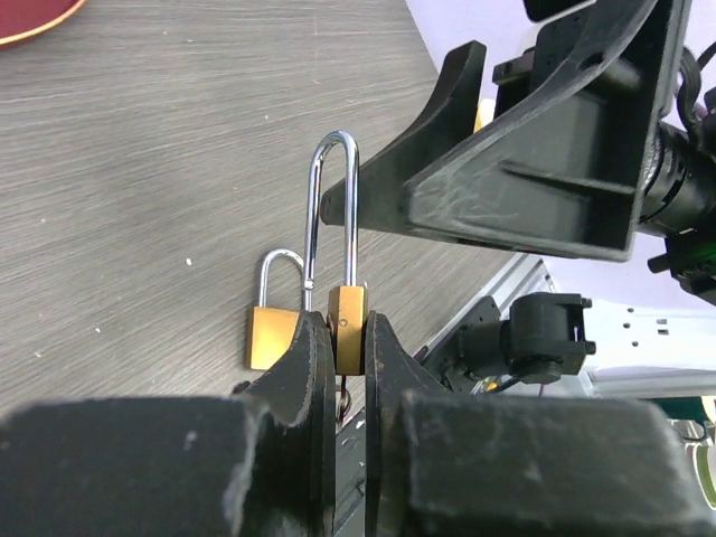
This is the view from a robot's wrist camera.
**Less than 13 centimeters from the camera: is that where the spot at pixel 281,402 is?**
Yes.

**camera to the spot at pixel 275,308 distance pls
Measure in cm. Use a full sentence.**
From where the picture was taken, the spot at pixel 275,308 is about 37.9 centimeters away.

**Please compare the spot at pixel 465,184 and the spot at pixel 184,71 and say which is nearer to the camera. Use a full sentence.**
Between the spot at pixel 465,184 and the spot at pixel 184,71, the one closer to the camera is the spot at pixel 465,184.

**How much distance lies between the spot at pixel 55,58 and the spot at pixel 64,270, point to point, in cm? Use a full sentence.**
Measured point to point, the spot at pixel 55,58 and the spot at pixel 64,270 are 15.5 centimeters apart.

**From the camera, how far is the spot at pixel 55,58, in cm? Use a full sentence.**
From the lens, the spot at pixel 55,58 is about 30.8 centimeters away.

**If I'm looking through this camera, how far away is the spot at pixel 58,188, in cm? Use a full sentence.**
In this image, the depth of the spot at pixel 58,188 is roughly 28.9 centimeters.

